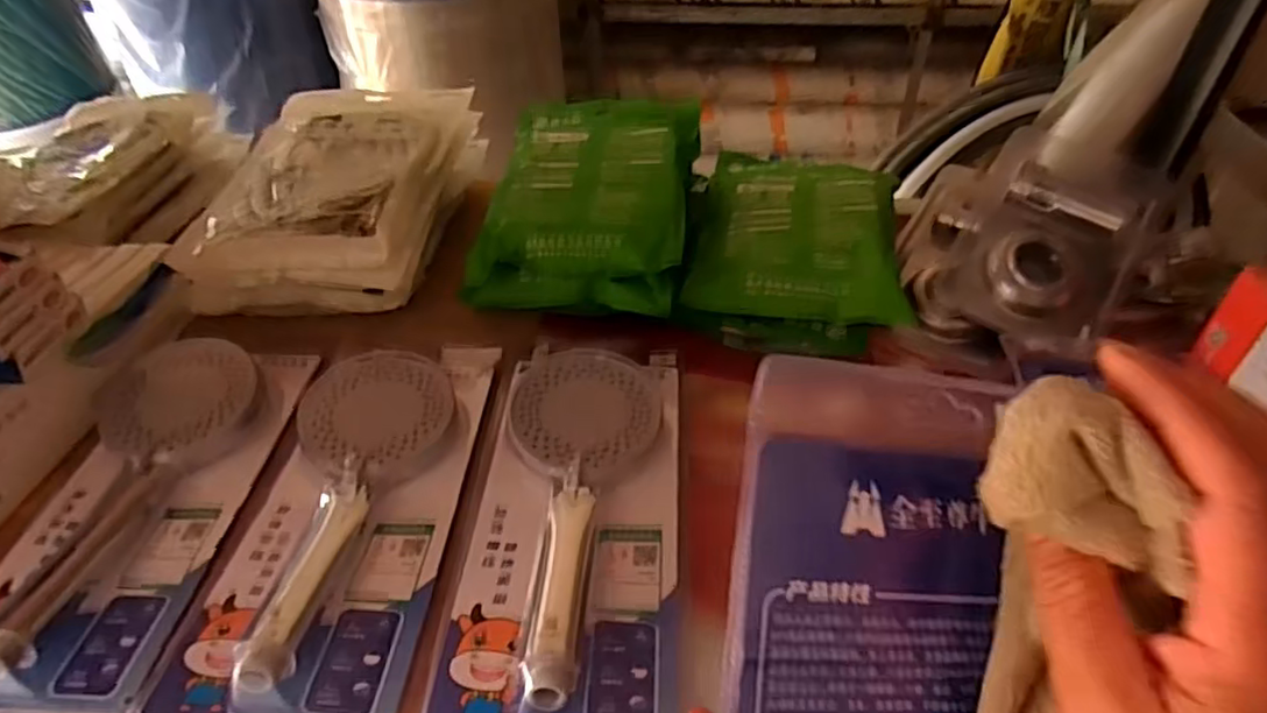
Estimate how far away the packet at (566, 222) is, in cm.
67.2
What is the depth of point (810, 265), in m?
0.641
